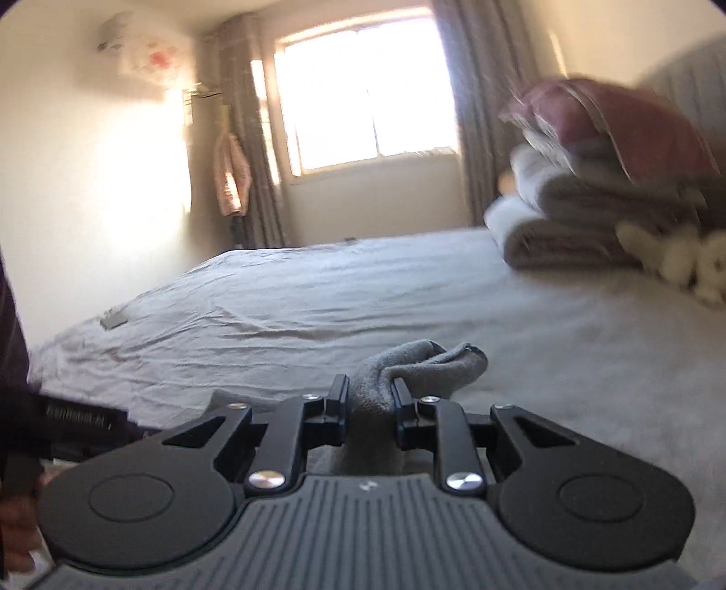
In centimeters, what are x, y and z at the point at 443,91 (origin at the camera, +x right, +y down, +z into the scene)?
(61.3, -166.6, 225.8)

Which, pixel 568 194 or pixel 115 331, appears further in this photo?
pixel 115 331

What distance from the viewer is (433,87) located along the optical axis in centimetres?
226.4

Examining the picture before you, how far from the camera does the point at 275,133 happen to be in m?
2.547

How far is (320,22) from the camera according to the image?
2140mm

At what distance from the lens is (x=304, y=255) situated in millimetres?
1486

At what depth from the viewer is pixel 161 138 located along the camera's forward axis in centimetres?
190.7

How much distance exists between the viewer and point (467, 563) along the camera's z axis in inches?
1.43

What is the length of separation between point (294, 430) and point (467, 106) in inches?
101.22

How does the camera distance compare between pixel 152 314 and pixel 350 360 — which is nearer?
pixel 350 360

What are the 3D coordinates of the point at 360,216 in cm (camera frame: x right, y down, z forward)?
(-4.3, -67.6, 264.2)

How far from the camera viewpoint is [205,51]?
7.180ft

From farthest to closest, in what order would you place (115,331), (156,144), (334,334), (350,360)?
1. (156,144)
2. (115,331)
3. (334,334)
4. (350,360)

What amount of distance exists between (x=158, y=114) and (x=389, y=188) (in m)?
1.897

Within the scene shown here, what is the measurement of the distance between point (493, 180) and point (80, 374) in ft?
8.243

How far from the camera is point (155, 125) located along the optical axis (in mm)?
1831

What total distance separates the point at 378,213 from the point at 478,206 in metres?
0.788
